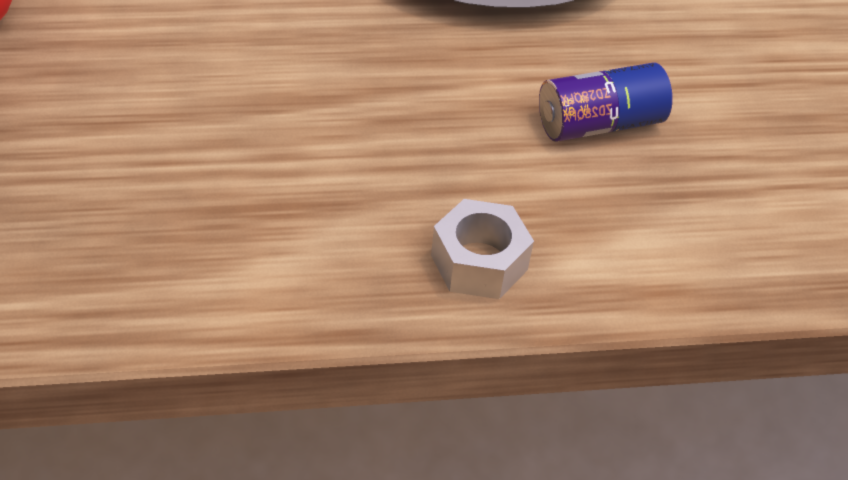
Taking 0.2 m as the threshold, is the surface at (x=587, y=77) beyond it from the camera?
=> yes
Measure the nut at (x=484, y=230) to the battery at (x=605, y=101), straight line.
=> approx. 0.080 m
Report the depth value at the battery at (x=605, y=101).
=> approx. 0.431 m
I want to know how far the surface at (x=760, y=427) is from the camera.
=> approx. 1.081 m
